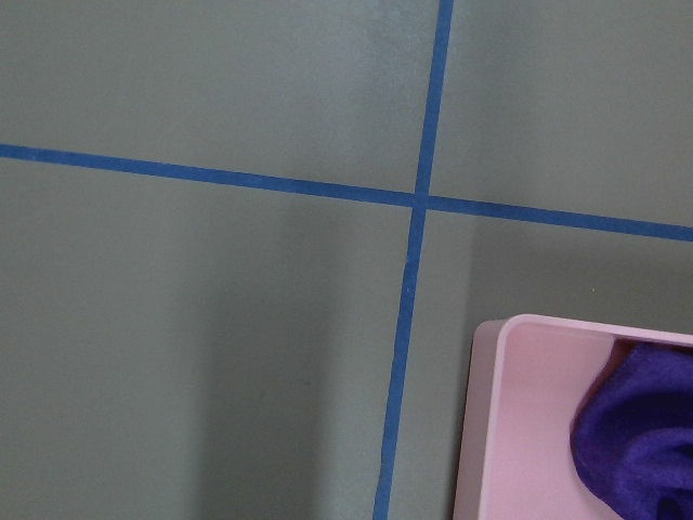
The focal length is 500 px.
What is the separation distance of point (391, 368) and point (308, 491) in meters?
0.104

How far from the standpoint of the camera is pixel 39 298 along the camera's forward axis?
14.55 inches

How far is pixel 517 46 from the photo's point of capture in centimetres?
36.3

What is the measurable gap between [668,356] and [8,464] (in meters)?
0.465

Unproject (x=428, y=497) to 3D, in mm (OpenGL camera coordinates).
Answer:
(56, -167, -349)

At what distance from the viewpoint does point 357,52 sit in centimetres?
36.8

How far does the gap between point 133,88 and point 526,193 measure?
11.80 inches

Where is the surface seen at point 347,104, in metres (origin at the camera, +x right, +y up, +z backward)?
(-0.001, 0.113, -0.367)

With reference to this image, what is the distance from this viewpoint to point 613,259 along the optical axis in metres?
0.352

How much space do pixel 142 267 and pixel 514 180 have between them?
27.7 cm

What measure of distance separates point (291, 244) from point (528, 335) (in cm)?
17.9

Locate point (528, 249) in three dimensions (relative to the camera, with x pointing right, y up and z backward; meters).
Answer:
(0.128, 0.006, -0.355)

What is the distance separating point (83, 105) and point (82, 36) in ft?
0.177

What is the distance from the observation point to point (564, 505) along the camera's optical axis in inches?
13.49

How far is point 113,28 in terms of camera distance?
378 millimetres

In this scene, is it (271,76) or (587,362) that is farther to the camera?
(271,76)

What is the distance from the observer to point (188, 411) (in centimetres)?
36.0

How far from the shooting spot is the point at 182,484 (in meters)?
0.357

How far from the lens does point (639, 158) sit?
355 mm

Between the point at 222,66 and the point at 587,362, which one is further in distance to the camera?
the point at 222,66
